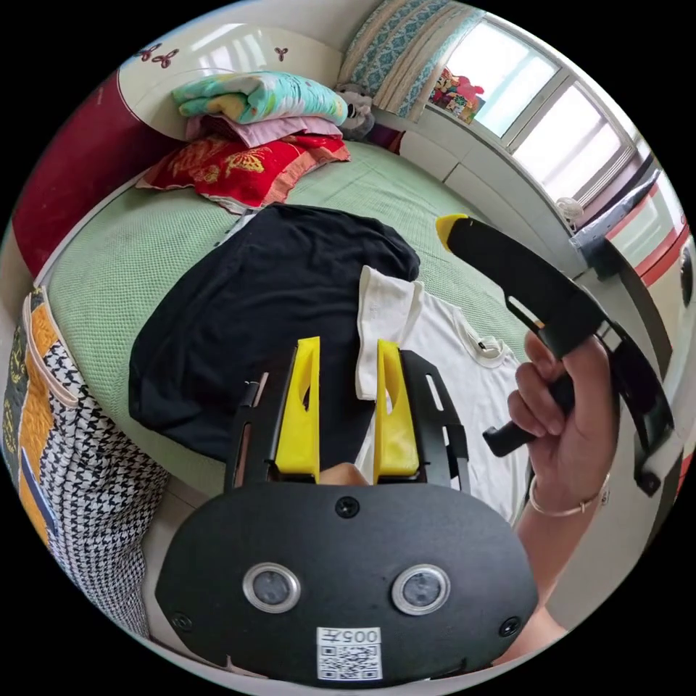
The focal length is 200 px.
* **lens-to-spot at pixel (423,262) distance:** 17.9 inches
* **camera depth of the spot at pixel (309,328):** 9.6 inches
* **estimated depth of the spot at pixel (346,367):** 10.1 inches
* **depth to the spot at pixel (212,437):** 7.2 inches
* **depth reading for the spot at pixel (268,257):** 9.4 inches
